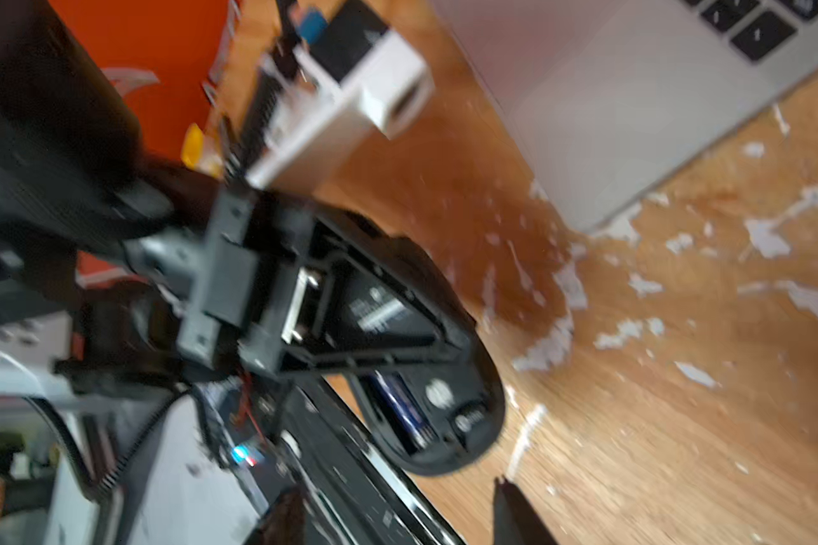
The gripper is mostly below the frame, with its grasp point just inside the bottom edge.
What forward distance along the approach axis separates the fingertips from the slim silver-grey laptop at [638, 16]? 7 inches.
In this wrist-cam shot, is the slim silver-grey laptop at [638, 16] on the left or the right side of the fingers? Right.
